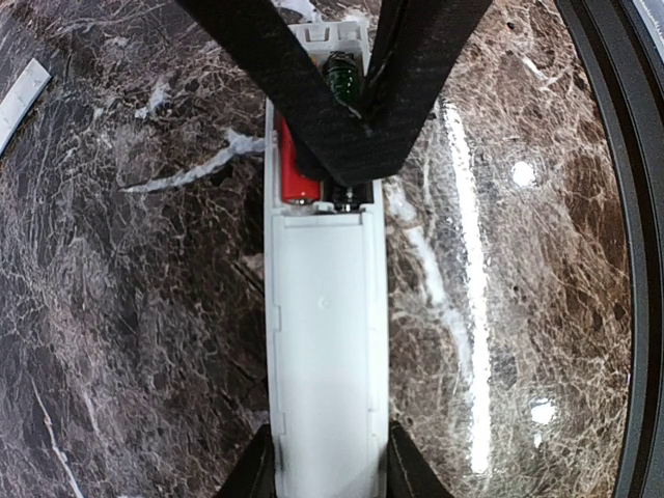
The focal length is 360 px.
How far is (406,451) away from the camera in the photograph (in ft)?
0.242

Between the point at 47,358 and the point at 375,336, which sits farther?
the point at 47,358

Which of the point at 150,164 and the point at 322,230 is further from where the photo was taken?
the point at 150,164

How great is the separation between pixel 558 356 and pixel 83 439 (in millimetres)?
181

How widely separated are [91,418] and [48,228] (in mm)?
80

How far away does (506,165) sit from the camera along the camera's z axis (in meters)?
0.103

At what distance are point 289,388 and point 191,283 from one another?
5.1 cm

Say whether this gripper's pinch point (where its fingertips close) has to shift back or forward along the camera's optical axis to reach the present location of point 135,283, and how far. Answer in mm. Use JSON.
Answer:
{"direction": "forward", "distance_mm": 19}

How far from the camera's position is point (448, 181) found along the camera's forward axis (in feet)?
0.342

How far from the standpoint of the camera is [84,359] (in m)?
0.111

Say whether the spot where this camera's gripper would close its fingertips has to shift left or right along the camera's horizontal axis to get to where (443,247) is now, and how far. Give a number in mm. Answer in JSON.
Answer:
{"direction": "right", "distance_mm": 33}

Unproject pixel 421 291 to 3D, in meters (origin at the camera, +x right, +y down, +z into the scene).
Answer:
(0.029, 0.012, 0.102)

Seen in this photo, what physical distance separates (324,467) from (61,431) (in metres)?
0.119

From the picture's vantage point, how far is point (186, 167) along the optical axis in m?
0.113

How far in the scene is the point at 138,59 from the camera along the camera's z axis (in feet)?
0.397

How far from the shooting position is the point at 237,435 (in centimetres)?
10.3

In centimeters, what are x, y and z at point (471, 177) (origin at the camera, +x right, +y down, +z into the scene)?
(4.6, -2.3, 10.4)

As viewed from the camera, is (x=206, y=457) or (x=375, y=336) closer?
(x=375, y=336)

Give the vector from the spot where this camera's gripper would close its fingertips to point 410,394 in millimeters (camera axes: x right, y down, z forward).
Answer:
(24, -11, 7)

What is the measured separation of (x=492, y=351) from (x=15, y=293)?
0.632ft

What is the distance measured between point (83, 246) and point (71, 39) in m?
0.115

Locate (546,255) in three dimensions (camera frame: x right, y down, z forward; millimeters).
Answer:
(71, 2, 99)

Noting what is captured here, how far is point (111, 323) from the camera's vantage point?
0.365ft

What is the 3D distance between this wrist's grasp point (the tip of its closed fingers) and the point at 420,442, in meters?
0.029

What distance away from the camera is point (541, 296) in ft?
0.322
